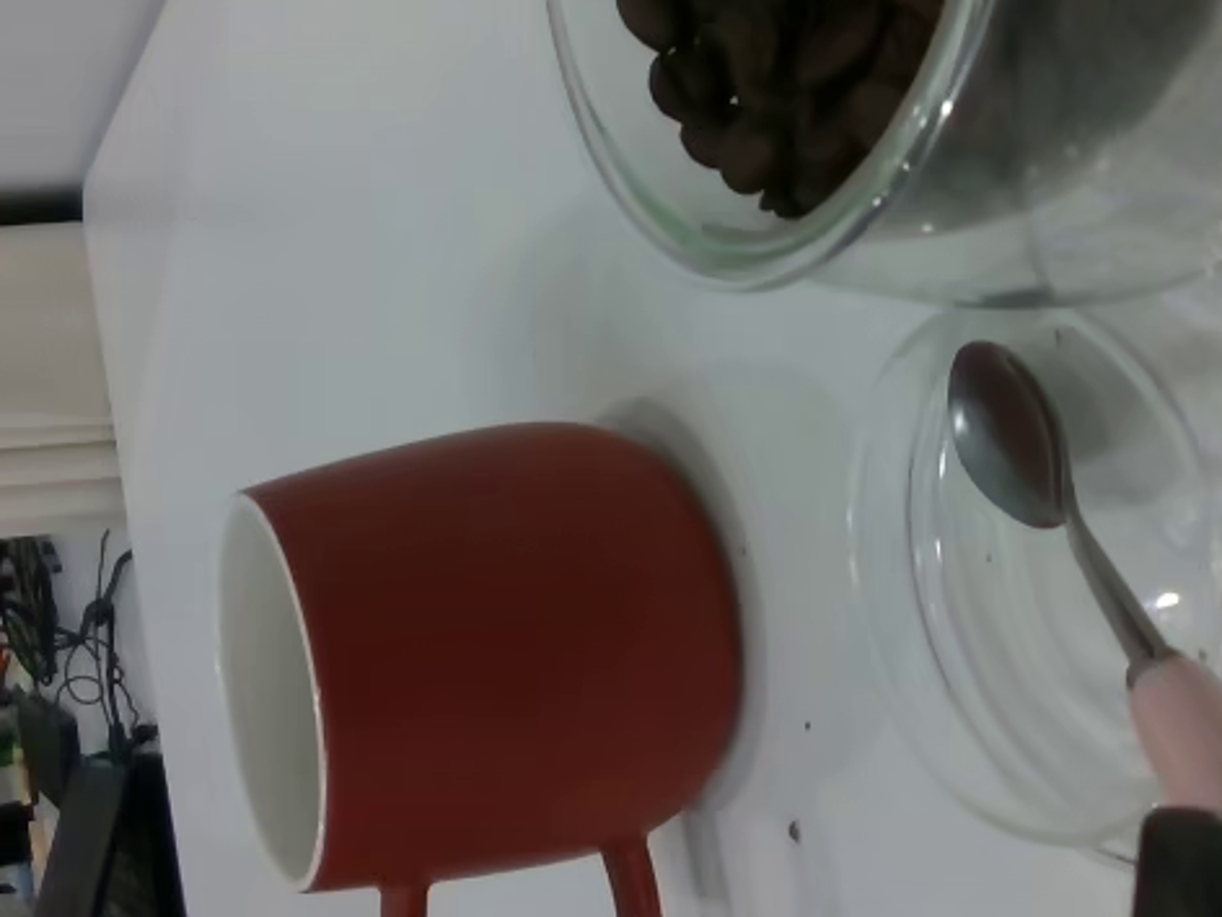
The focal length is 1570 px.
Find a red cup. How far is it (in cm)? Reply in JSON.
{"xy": [480, 646], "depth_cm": 28.4}
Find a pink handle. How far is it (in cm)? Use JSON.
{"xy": [1210, 757], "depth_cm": 13.3}
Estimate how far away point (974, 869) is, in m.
0.26
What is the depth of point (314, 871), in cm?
28.7
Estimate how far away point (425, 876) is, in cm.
30.1
